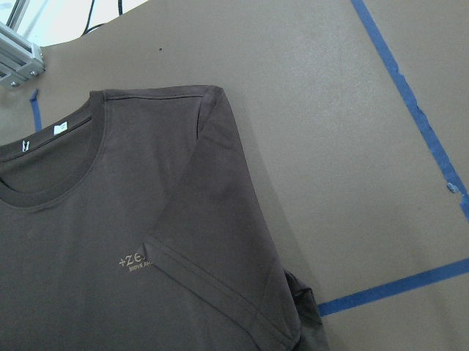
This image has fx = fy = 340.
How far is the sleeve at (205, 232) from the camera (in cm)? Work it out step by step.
True size ~ 13.1 cm
Edges: (140, 253), (262, 214)
Size in pixels = sqrt((262 - 140)**2 + (253 - 214)**2) = 128 px
Depth = focal length * true size / size in pixels = 340 * 13.1 / 128 = 34.8 cm
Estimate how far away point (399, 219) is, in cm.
28.6
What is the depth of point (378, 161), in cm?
30.2
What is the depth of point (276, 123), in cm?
34.0
